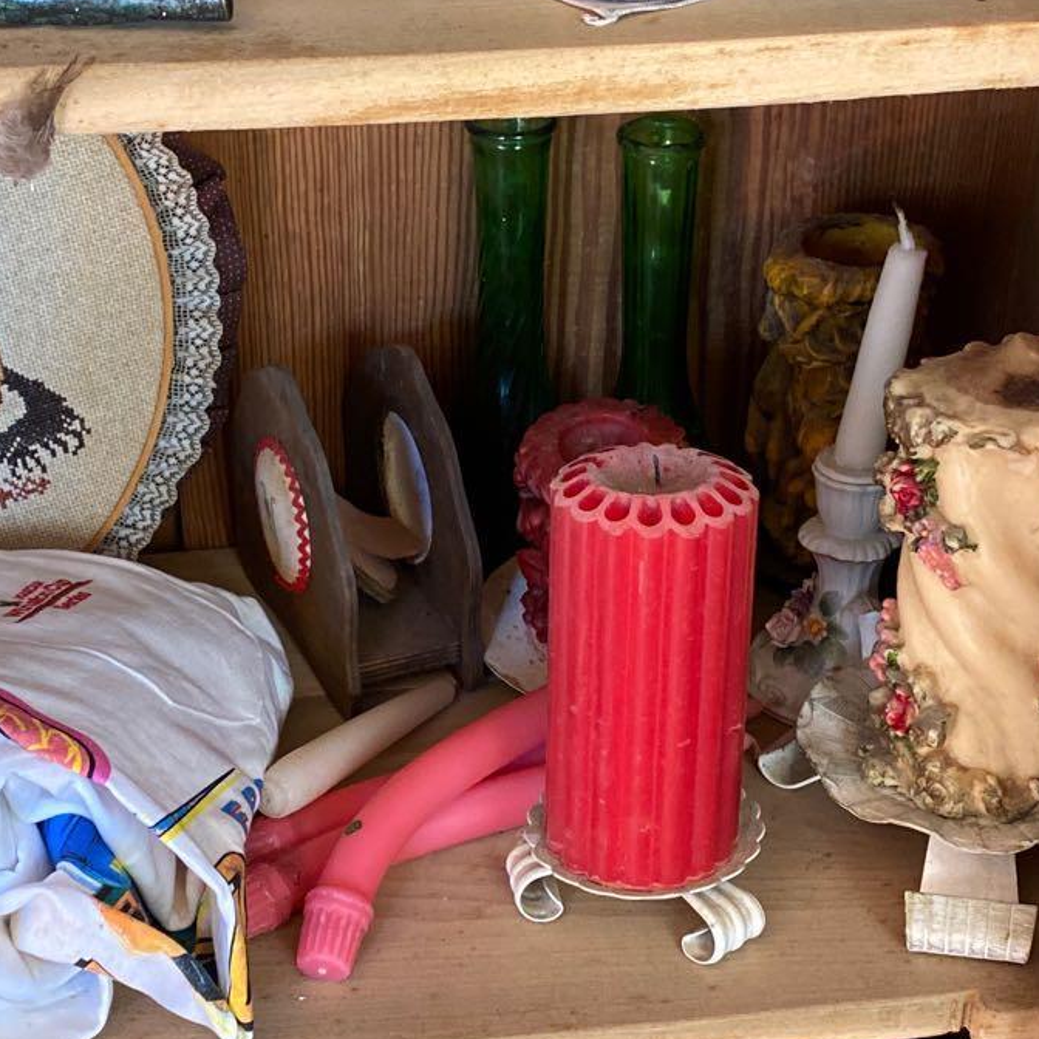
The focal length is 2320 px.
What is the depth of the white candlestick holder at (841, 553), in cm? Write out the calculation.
Edges: (828, 449), (867, 654)
True size ≈ 10.4 cm
Size in pixels = √((867 - 828)² + (654 - 449)²) = 209 px
Depth = focal length · true size / size in pixels = 2320 · 10.4 / 209 = 115.4 cm
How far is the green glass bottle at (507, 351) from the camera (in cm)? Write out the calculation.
Edges: (507, 120), (507, 528)
True size ≈ 22.0 cm
Size in pixels = 528 - 120 = 408 px
Depth = focal length · true size / size in pixels = 2320 · 22.0 / 408 = 125.1 cm
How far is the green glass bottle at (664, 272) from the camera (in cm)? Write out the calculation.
Edges: (668, 113), (666, 415)
True size ≈ 16.2 cm
Size in pixels = √((668 - 666)² + (415 - 113)²) = 302 px
Depth = focal length · true size / size in pixels = 2320 · 16.2 / 302 = 124.5 cm
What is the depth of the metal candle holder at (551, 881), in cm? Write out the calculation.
Edges: (505, 860), (761, 850)
True size ≈ 11.8 cm
Size in pixels = √((761 - 505)² + (860 - 850)²) = 256 px
Depth = focal length · true size / size in pixels = 2320 · 11.8 / 256 = 106.9 cm
